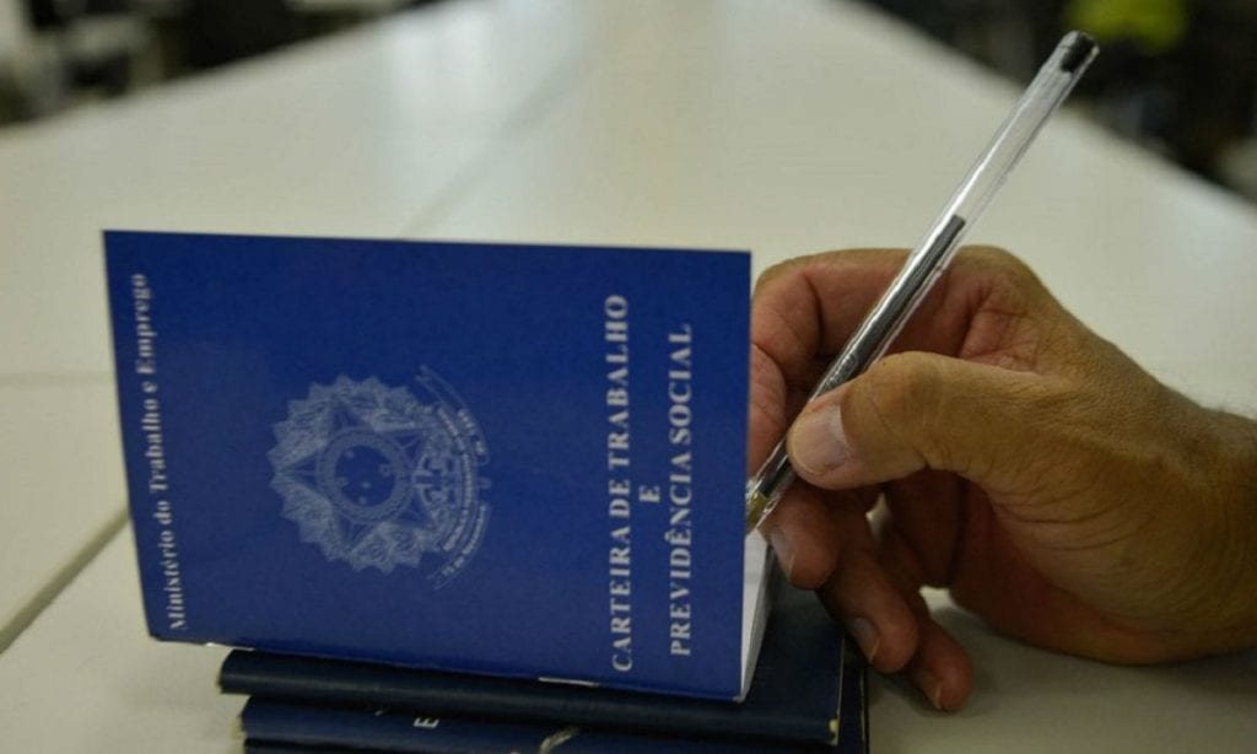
Straight-line distance, the pen seen at (932, 251) to the dark blue booklet seen at (441, 452): 14 cm.
The distance from the camera to the pen seen at (932, 251) is 44 cm.
A string stretched from point (410, 522) to point (561, 561) would measure 3 cm.
The camera sees point (328, 572) at a depth of 39 cm.
Straight-line distance, point (149, 451) to point (328, 572): 5 cm.
The distance from the camera to the dark blue booklet seen at (441, 452) is 37 cm.
From the viewpoint of this photo, point (410, 522) is 38 cm away.
Along the camera's viewing axis, point (149, 451) is 39 cm out.
